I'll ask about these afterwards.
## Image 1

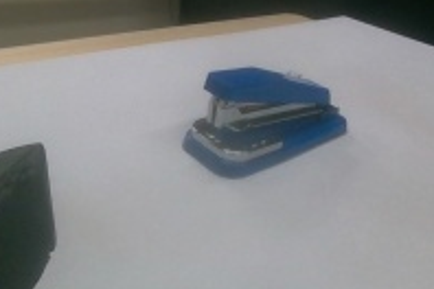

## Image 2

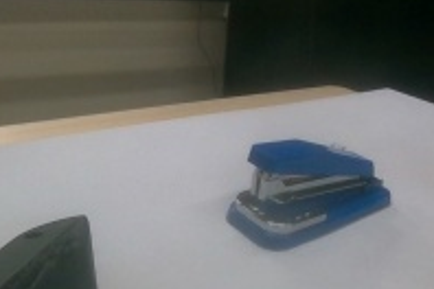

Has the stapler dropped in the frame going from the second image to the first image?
no
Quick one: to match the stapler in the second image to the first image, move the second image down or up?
up
